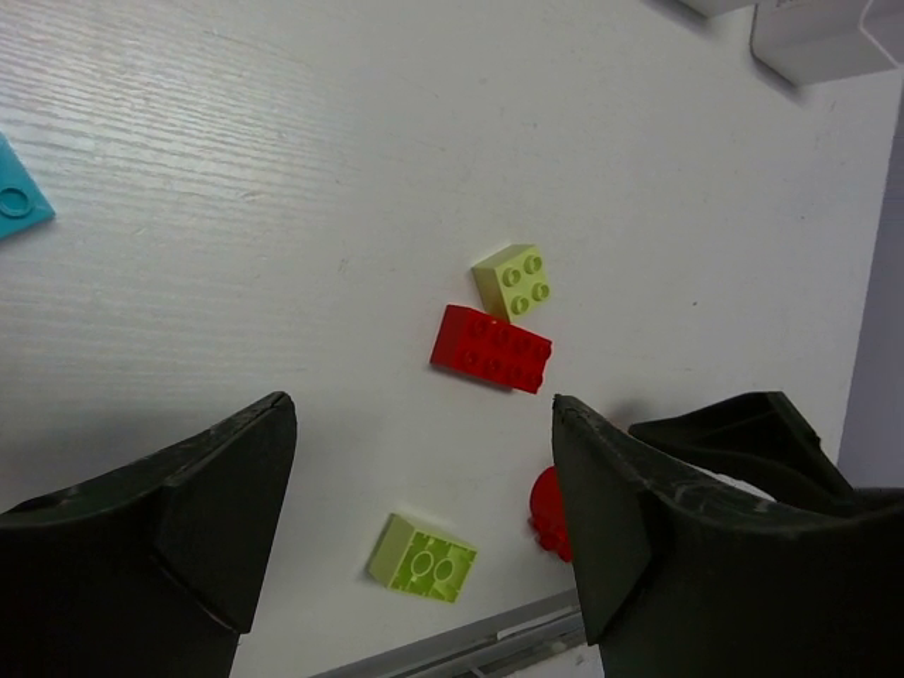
**Question:** What does the small lime brick at (421,561) measure across? Tell me briefly.
**Answer:** The small lime brick at (421,561) has a width of 33mm.

**Question:** Jaw opening for the red lego at (478,345)? Tell me briefly.
**Answer:** The true width of the red lego at (478,345) is 31mm.

**Question:** Straight-line distance, the red lego at (478,345) to the small lime brick at (421,561)? Use a full sentence.
**Answer:** The distance separating the red lego at (478,345) and the small lime brick at (421,561) is roughly 111mm.

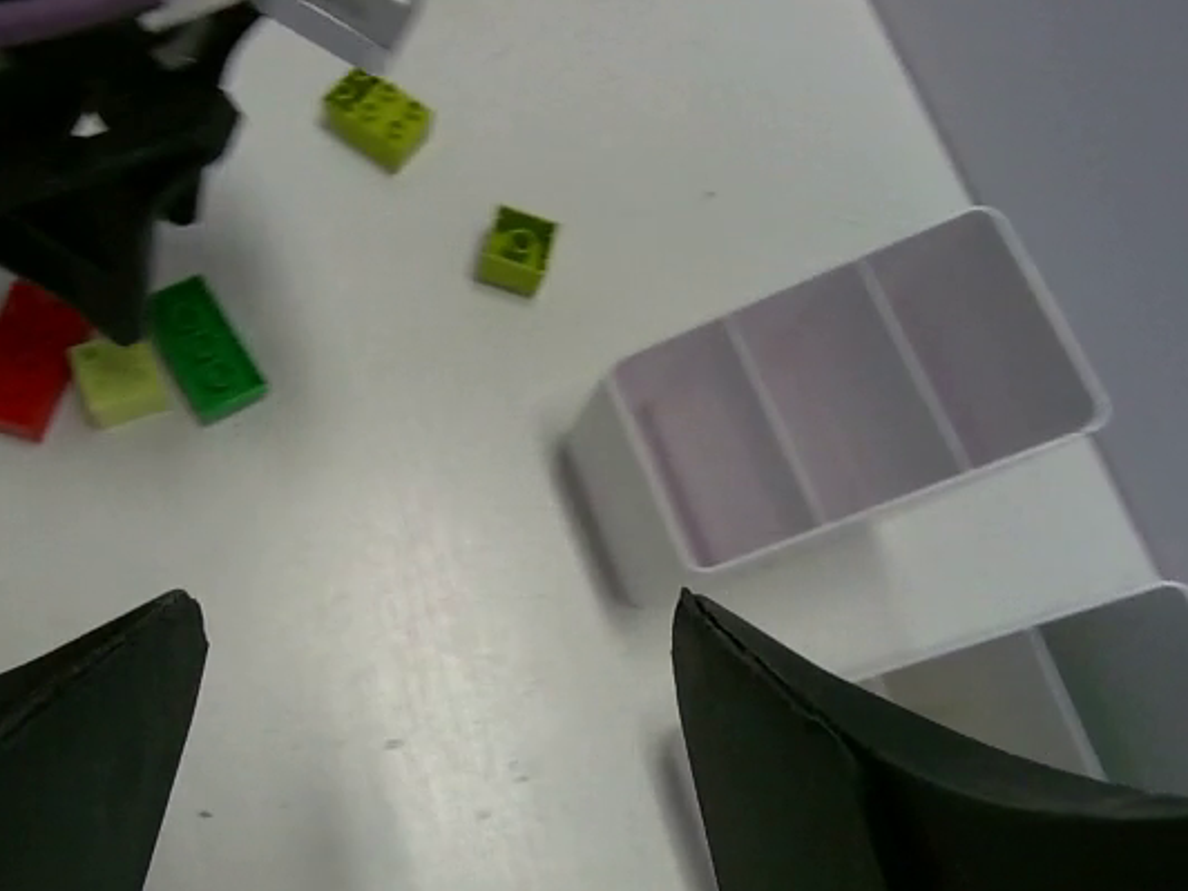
**Question:** What does the lime eight-stud brick at (371,115) measure across? Tell me briefly.
**Answer:** The lime eight-stud brick at (371,115) has a width of 35mm.

**Question:** Jaw opening for the green lego at (217,376)? Tell me briefly.
**Answer:** The true width of the green lego at (217,376) is 33mm.

**Question:** Straight-line distance, the green lego at (217,376) to the small lime brick at (119,380)? Use a full sentence.
**Answer:** The distance separating the green lego at (217,376) and the small lime brick at (119,380) is roughly 41mm.

